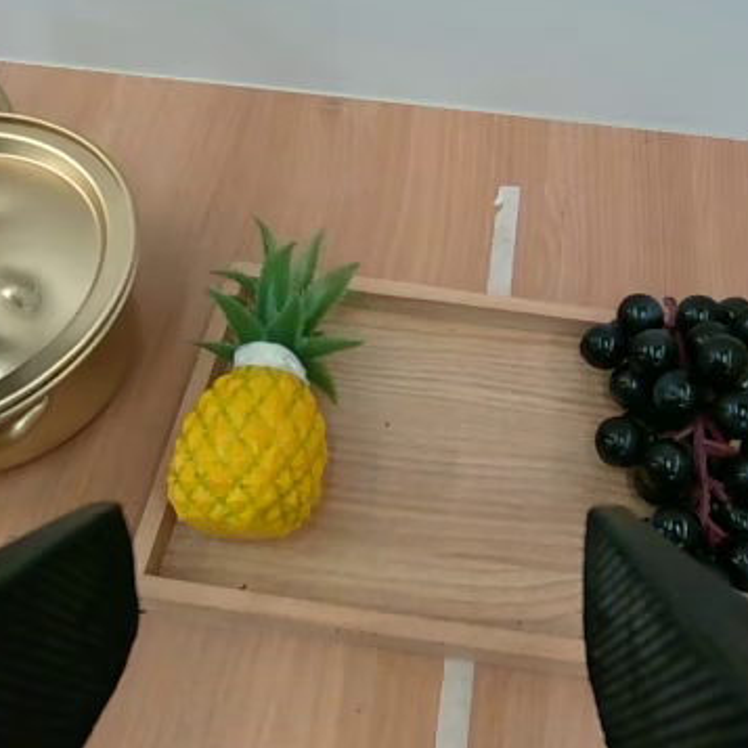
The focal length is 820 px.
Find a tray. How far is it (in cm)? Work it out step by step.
Position in the image: (441, 543)
Edge pixels: (374, 642), (427, 287)
Size in the image = √((427 − 374)² + (642 − 287)²) = 359 px
True size ≈ 16.0 cm
Distance from the camera = focal length × true size / size in the image = 820 × 16.0 / 359 = 36.5 cm
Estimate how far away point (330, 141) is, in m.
0.474
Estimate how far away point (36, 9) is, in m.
0.469
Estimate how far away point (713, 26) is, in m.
0.425
